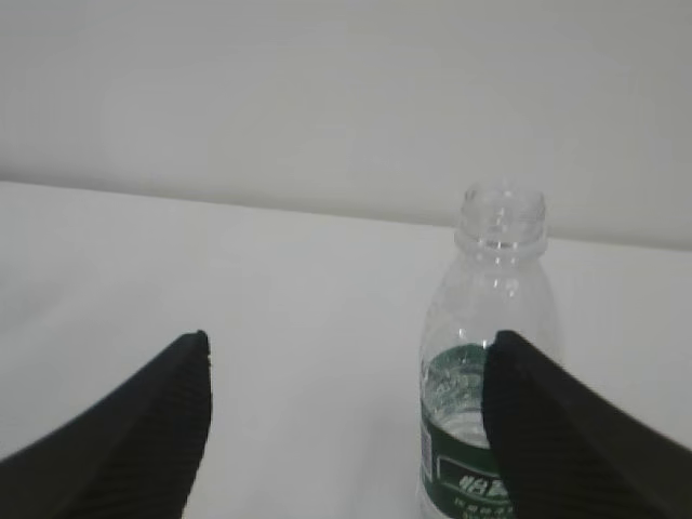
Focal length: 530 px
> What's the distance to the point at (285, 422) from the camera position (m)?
0.332 m
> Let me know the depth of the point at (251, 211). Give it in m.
0.589 m
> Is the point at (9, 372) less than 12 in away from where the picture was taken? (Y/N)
N
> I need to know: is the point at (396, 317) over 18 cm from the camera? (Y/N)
Y
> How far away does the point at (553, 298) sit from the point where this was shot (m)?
0.428 m
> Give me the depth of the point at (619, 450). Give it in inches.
2.9 in
